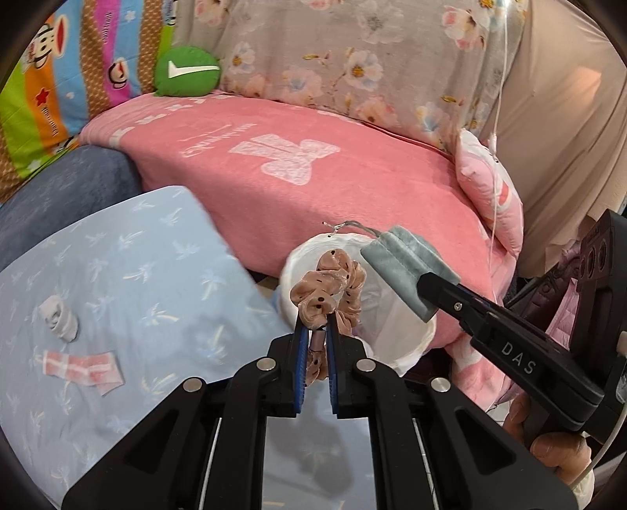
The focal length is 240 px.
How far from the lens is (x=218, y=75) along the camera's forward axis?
0.894m

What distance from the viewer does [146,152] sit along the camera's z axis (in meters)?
0.489

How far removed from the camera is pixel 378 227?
1.423ft

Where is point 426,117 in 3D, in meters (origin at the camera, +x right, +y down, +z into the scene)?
(0.430, -0.557, 0.778)

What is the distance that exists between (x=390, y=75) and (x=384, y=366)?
100.1cm

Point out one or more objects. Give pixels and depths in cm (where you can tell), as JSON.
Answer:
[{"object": "bin", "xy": [392, 326], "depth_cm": 44.3}, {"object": "worktop", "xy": [137, 275], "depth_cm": 28.8}, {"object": "wrapper", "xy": [82, 367]}, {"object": "scrunchie", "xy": [329, 290], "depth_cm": 11.6}]

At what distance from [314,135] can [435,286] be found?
2.180 ft

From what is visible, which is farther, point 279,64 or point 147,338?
point 279,64

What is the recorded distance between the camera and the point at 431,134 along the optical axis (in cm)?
82.4

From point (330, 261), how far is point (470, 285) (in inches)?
16.31

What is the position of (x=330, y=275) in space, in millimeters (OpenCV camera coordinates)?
(6, 10, 121)

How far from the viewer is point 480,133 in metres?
0.706

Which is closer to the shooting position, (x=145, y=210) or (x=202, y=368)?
(x=202, y=368)

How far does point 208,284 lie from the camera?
1.035 feet

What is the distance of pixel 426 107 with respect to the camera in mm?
749

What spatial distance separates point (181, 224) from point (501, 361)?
0.456 m

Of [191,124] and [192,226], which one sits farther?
[191,124]

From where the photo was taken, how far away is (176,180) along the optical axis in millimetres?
501
